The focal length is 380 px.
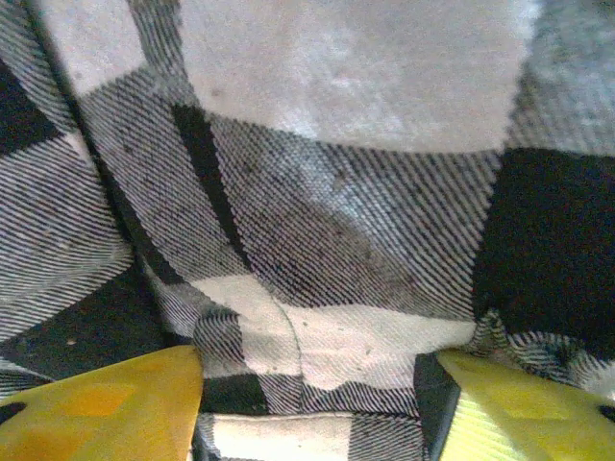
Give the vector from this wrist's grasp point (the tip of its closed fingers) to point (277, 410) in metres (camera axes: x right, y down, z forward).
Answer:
(-0.009, 0.015, 0.007)

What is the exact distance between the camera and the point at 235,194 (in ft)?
0.23

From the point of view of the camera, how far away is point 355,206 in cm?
6.6

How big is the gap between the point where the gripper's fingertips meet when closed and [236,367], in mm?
19

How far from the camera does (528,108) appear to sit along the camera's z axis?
54mm

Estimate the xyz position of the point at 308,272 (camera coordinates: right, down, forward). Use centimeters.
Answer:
(0.1, 0.8, 7.6)

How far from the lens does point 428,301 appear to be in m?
0.07

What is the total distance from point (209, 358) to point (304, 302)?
0.03m

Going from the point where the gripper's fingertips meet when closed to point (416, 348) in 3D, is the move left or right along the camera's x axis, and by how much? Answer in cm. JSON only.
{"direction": "right", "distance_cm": 2.3}

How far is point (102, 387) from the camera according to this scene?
0.07m

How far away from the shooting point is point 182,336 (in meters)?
0.10

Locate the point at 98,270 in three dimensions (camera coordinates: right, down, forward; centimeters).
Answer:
(-4.7, 0.9, 8.5)

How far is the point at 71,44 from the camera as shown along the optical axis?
0.07 metres

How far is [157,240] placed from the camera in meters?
0.08

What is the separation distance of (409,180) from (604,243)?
34 mm

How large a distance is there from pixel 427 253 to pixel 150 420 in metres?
0.06

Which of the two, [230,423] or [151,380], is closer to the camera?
[151,380]

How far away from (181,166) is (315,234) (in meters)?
0.03

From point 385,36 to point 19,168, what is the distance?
0.07 m

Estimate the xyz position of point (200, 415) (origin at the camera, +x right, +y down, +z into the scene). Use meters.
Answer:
(-0.030, 0.052, 0.106)

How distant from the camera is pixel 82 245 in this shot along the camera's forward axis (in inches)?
3.18

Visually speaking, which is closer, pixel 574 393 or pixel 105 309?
pixel 574 393

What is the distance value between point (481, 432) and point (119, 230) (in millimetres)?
82

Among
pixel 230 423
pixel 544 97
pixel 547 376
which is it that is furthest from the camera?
pixel 230 423

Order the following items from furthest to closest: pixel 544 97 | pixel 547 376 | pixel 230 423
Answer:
pixel 230 423
pixel 547 376
pixel 544 97

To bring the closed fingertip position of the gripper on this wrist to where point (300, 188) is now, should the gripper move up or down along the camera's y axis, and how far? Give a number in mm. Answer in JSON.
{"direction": "up", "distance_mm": 41}
